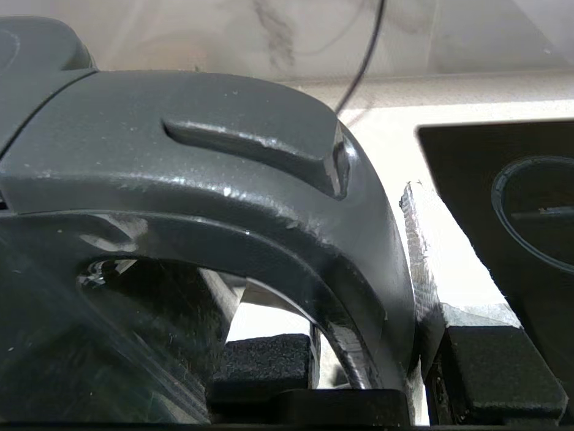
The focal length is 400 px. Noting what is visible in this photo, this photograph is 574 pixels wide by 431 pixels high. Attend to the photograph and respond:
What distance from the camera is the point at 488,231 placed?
45.2 centimetres

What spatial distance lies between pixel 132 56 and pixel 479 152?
1.616ft

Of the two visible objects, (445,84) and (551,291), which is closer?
(551,291)

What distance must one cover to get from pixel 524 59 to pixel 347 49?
0.26 meters

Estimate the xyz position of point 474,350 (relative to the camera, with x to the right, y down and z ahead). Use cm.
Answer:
(3.5, 2.5, 7.1)

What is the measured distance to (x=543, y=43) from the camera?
52.6cm

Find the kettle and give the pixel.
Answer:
(116, 178)

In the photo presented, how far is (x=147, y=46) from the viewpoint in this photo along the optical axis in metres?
0.54

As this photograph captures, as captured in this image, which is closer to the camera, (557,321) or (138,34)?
(557,321)

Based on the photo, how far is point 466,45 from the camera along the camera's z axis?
530 millimetres

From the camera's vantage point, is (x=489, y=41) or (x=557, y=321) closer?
(x=557, y=321)

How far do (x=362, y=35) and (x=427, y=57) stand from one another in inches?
3.99

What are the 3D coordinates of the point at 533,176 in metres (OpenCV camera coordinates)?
(0.334, -0.053, 0.505)

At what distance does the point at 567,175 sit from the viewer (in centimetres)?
50.0

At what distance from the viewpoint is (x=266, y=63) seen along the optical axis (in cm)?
55.2

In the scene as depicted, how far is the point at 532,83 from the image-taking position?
0.57 m

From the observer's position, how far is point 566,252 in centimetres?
42.2

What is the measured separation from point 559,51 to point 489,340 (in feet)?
2.09
